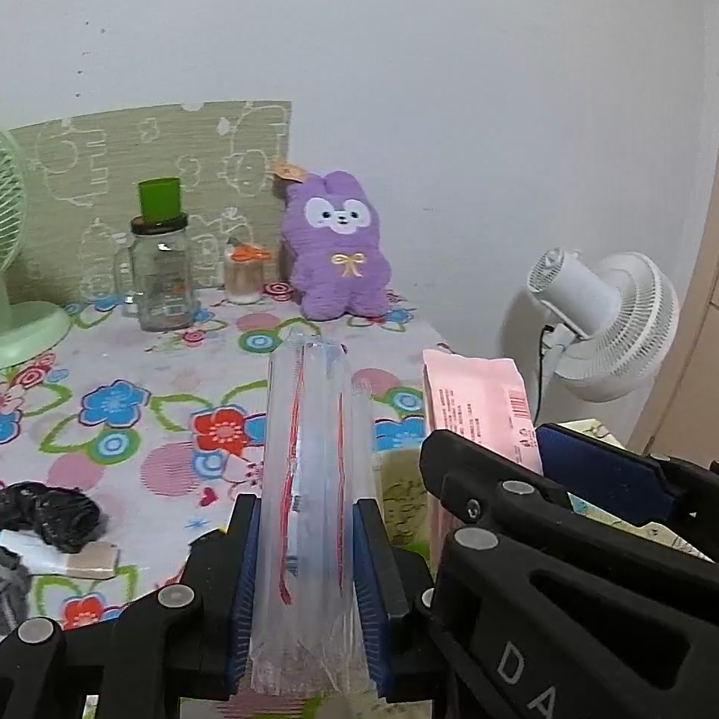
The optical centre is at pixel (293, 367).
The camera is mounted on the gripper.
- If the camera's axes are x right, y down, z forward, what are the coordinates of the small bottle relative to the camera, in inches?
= (-3.0, -6.1, 24.1)
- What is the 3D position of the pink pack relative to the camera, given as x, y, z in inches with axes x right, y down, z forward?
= (2.4, 0.2, 5.9)
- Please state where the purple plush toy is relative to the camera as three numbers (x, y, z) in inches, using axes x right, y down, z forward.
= (1.9, -7.1, 22.6)
